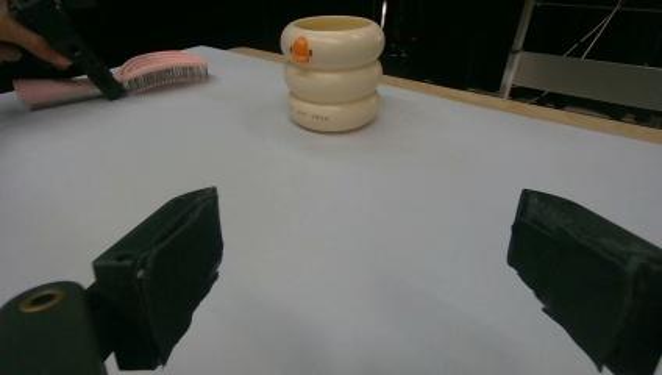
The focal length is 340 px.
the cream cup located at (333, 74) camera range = 0.31 meters
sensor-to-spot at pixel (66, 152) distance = 0.33 meters
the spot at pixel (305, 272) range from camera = 0.20 meters
